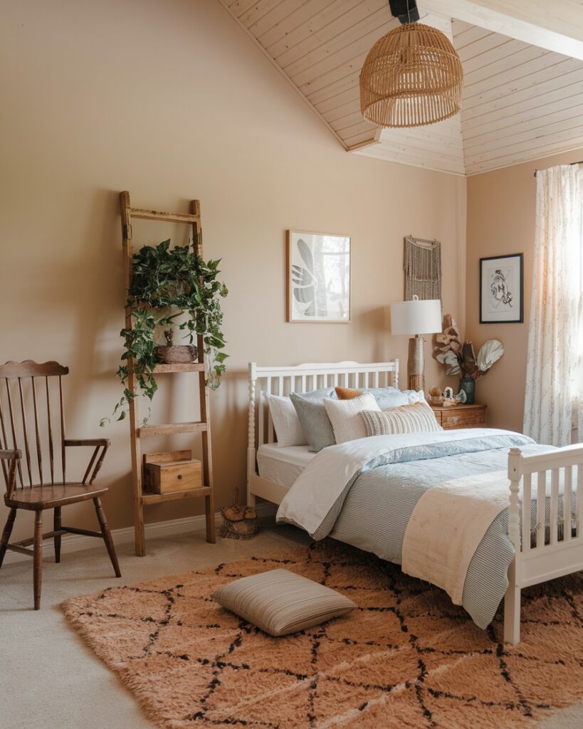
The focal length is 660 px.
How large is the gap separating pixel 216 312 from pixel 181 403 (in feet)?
2.08

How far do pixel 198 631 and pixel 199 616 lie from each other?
0.15 metres

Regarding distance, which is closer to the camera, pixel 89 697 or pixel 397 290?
pixel 89 697

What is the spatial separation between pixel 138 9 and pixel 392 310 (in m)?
2.57

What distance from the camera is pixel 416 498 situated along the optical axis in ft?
9.73

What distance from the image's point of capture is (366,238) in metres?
5.02

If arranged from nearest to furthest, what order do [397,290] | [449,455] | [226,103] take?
[449,455]
[226,103]
[397,290]

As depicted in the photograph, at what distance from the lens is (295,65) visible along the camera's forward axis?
14.4 feet

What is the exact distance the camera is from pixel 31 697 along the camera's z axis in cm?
224

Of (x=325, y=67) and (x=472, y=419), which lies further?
(x=472, y=419)

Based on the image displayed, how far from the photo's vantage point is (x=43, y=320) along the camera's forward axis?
364 cm

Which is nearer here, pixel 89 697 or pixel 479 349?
pixel 89 697

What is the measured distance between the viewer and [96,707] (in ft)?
7.14

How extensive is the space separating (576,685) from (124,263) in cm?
293

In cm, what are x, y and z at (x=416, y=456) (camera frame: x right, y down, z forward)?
(66, 49, 348)

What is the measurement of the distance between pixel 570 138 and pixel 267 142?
2.17 meters

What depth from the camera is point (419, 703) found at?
220cm

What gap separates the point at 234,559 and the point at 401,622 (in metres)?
1.16

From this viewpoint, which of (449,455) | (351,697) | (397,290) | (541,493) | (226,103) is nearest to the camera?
(351,697)

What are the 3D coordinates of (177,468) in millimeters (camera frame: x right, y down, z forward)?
(-652, 597, 3775)

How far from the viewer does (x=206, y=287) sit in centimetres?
409

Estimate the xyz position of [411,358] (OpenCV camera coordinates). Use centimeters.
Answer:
(91, -5, 497)

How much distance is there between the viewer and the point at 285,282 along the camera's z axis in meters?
4.57
